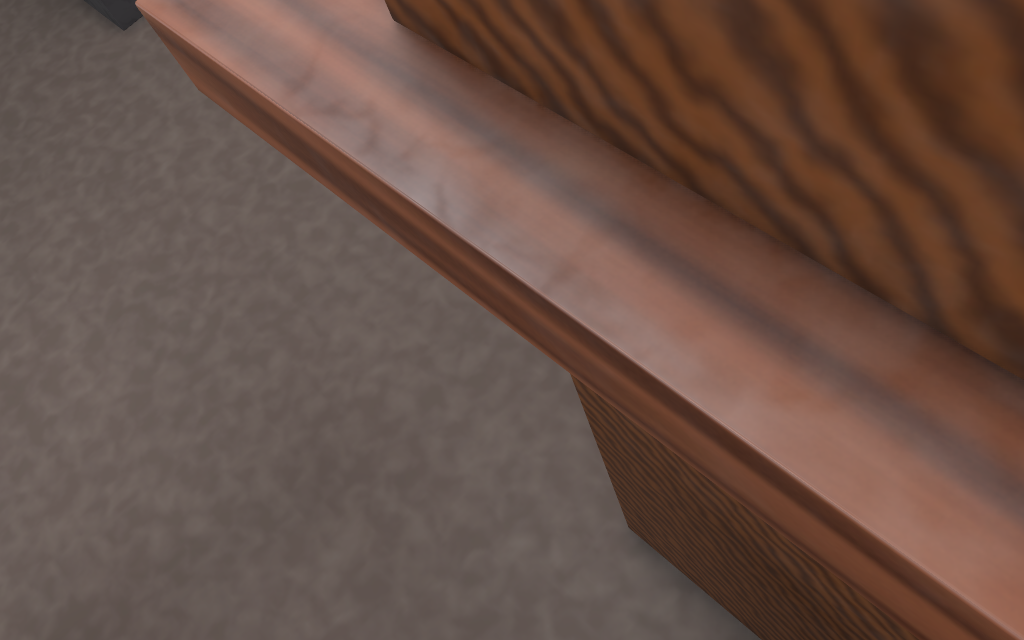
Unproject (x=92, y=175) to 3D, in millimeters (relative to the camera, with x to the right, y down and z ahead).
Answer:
(-1019, -351, 2121)

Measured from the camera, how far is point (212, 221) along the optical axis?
1.955 meters

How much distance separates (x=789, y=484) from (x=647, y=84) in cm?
14.4

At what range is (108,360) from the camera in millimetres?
1825

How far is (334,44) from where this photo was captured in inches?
16.94

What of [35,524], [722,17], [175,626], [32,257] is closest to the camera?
[722,17]

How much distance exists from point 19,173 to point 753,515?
2074 millimetres

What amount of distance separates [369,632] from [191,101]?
4.631ft

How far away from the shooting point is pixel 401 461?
1560 millimetres

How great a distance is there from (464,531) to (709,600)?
16.22 inches

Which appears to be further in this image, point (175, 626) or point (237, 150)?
point (237, 150)

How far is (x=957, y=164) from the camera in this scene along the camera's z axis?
0.227 m

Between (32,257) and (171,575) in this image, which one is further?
(32,257)

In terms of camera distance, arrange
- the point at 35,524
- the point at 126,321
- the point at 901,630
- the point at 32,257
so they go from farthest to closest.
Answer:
the point at 32,257 → the point at 126,321 → the point at 35,524 → the point at 901,630

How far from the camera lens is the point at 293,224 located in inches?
74.66

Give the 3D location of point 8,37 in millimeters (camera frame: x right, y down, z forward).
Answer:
(-1436, -805, 2490)

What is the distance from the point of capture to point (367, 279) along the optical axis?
1778 mm

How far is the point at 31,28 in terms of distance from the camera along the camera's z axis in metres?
2.487

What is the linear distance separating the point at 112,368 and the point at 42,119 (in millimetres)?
867

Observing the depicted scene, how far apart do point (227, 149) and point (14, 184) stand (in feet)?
1.900

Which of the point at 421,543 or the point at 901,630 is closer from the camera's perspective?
the point at 901,630

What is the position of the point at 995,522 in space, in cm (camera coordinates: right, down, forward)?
(14.3, 6.0, 25.8)

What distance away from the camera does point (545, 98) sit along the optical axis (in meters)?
0.371
